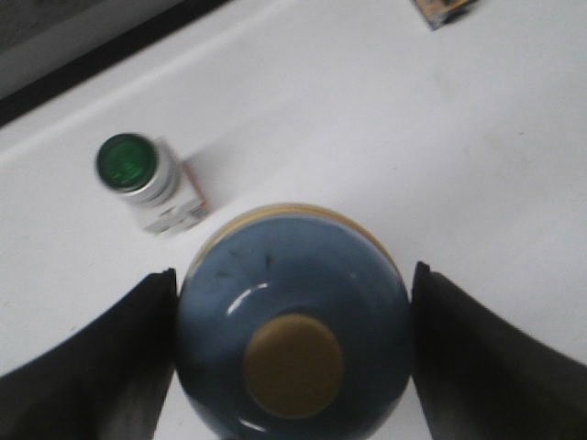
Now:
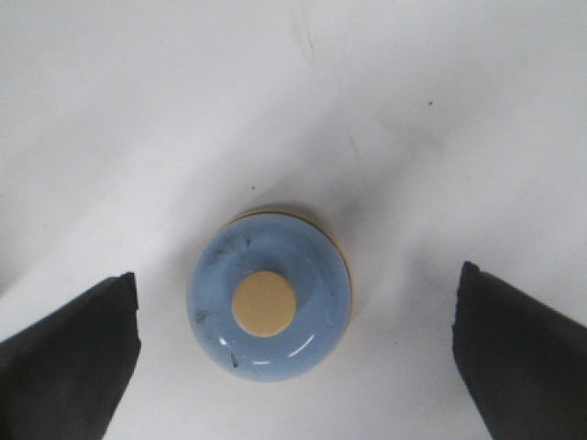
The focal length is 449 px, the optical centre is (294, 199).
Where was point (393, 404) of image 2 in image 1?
hidden
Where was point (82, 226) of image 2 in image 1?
[275, 177]
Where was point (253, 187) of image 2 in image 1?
[394, 169]
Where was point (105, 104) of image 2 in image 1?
[301, 101]
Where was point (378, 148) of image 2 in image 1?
[484, 156]
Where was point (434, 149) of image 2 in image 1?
[523, 163]
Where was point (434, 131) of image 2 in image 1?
[524, 151]
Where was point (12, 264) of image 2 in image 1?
[224, 194]
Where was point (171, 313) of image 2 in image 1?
hidden
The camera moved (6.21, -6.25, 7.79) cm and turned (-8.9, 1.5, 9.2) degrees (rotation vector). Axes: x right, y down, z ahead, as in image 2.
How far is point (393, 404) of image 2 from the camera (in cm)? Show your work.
Match in image 1: hidden, so can't triangulate
Estimated depth ≈ 17.6 cm
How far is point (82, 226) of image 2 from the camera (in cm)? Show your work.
Match in image 1: (275, 177)
Lens distortion: small
Without the rotation = (275, 177) rotated by (8.9, -1.5, -9.2) degrees = (254, 111)
Disparity in x = 254 − 82 = 172 px
Pixels from centre = 254 − 294 = -40 px
Depth = (focal length × move right − pixels from centre × move ahead) ÷ disparity = (449 × 6.21 − (-40) × 7.79) ÷ 172 = (2788.29 − (-311.6)) ÷ 172 = 3099.89 ÷ 172 = 18.0 cm
